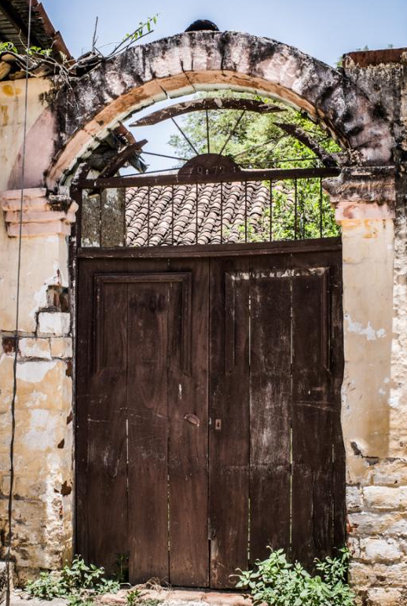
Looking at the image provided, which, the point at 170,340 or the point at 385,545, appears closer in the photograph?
the point at 385,545

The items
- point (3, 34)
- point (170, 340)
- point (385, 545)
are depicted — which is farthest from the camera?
point (3, 34)

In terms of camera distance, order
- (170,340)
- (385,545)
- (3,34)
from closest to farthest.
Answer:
(385,545)
(170,340)
(3,34)

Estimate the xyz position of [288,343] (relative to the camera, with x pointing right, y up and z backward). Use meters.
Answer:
(0.53, -0.25, -3.52)

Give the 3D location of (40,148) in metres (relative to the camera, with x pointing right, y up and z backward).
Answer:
(-1.05, 0.99, -3.70)

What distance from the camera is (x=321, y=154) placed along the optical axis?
3.43m

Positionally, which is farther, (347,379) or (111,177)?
(111,177)

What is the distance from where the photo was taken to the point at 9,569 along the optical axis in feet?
9.82

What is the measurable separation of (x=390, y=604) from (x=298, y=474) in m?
0.83

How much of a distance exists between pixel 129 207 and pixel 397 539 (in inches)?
263

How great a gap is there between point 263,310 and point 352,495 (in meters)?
1.19

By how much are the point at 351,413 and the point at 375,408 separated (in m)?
0.13

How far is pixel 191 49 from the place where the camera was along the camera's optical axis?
11.4 feet

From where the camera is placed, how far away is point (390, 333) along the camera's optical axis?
3.15 m

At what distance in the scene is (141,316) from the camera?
3.74 m

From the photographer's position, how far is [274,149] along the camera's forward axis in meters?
7.97

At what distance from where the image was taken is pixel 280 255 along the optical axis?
3555mm

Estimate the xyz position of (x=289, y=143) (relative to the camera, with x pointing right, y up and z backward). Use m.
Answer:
(1.25, 2.32, -8.34)

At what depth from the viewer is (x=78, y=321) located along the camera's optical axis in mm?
3785

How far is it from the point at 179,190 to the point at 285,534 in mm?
7138

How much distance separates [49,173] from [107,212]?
3.01ft

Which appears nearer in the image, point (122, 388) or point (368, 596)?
point (368, 596)

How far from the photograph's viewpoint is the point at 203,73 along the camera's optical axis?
139 inches
